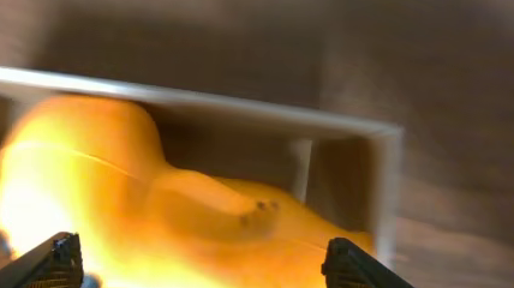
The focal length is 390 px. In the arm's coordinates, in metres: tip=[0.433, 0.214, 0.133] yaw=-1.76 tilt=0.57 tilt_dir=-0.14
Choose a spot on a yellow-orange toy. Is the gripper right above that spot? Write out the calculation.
Yellow-orange toy: at (205, 244)
Where the gripper would land: (203, 244)
Gap right in the image ~ 0.001 m
Gap up in the image ~ 0.000 m
Image right, in the arm's axes = (cos(yaw), sin(yaw)) = (cos(-1.76), sin(-1.76)) = (-0.188, -0.982)
Image up, in the arm's axes = (-sin(yaw), cos(yaw)) = (0.982, -0.188)
Move = gap right * image right + gap up * image up = 0.001 * (-0.188, -0.982) + 0.000 * (0.982, -0.188) = (0.000, -0.001) m
New position = tip + move = (0.433, 0.214) + (0.000, -0.001) = (0.433, 0.213) m
Distance to move = sqrt(0.000**2 + (-0.001)**2) = 0.001 m
Lined up (within 0.02 m)? 0.001 < 0.02, so yes
